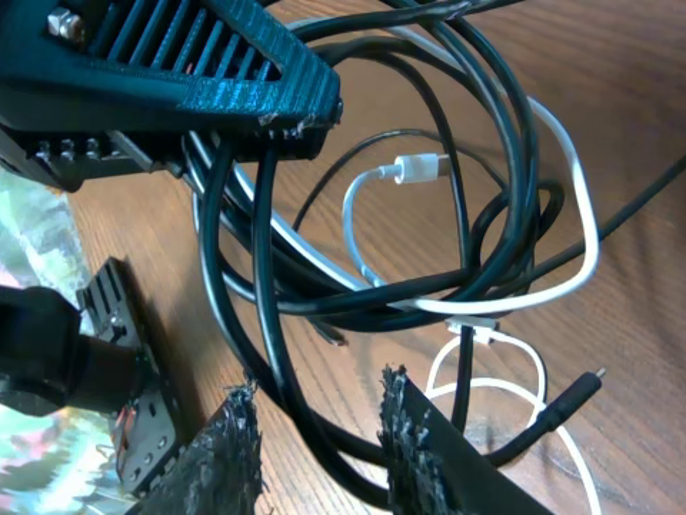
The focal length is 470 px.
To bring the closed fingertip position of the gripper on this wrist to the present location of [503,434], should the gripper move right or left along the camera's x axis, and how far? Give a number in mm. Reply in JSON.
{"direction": "right", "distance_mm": 97}

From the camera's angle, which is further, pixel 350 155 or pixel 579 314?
pixel 350 155

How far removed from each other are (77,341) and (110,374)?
0.041m

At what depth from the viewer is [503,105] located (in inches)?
5.36

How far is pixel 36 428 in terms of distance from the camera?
106.9cm

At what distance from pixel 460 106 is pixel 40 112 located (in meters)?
0.340

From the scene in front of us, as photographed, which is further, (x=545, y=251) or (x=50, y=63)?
(x=545, y=251)

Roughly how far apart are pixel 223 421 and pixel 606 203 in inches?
11.10

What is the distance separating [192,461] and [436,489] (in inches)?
1.36

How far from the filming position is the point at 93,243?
65.2cm

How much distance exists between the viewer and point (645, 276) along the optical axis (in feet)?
0.863

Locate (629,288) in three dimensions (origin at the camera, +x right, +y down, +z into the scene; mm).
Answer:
(155, 17, 265)

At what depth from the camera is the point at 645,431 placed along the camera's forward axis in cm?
23.6

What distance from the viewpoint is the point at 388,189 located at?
388 millimetres

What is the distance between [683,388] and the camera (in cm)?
23.5

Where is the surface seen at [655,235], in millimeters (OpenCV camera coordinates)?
(171, -12, 269)

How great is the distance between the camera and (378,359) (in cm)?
32.7

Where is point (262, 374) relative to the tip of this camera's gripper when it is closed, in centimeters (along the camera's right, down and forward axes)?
(-0.9, -0.9, 0.6)

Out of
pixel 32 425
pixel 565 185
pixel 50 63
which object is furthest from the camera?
pixel 32 425

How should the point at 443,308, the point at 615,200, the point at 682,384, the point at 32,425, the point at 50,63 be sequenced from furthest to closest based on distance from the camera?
the point at 32,425 → the point at 615,200 → the point at 682,384 → the point at 443,308 → the point at 50,63

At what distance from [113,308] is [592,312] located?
0.462 metres

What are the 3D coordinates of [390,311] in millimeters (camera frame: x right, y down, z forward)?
(12, 14, 120)

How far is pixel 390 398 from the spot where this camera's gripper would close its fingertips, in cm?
2.0

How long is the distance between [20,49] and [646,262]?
29.4cm

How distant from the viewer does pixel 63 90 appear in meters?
0.093

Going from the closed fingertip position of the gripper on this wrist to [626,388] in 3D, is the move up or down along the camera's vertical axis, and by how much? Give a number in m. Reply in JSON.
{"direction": "down", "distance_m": 0.032}

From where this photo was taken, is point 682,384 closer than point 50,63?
No
